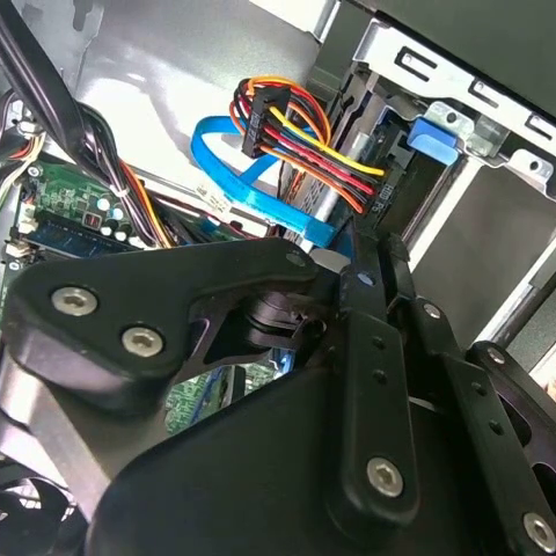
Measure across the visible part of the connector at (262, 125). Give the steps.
Actual span ≈ 2.5 cm
Edges: (252, 158), (275, 87)
Span in pixels = √((275 - 252)² + (158 - 87)²) = 75 px
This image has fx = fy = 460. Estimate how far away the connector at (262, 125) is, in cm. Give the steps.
Depth = focal length · actual span / span in pixels = 460 · 2.5 / 75 = 15.3 cm
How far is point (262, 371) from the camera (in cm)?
37.7
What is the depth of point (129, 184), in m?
0.237
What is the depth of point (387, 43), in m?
0.127
